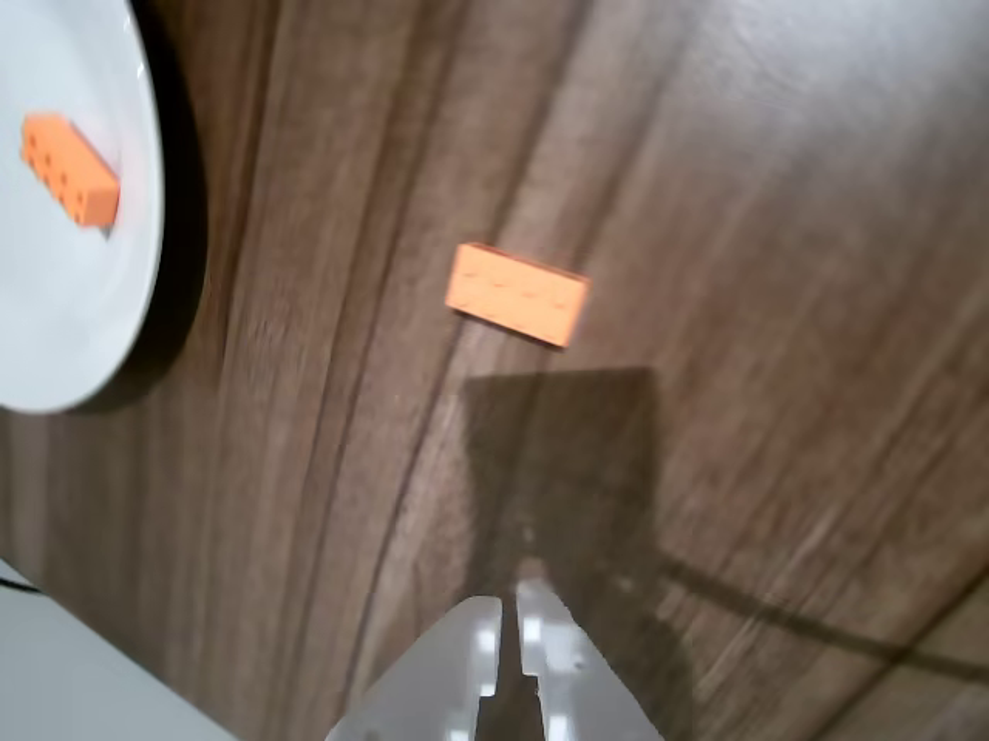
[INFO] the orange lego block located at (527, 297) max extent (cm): 3.5
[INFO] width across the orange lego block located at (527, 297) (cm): 1.7
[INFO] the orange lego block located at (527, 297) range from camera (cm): 13.7
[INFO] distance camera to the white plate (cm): 20.9
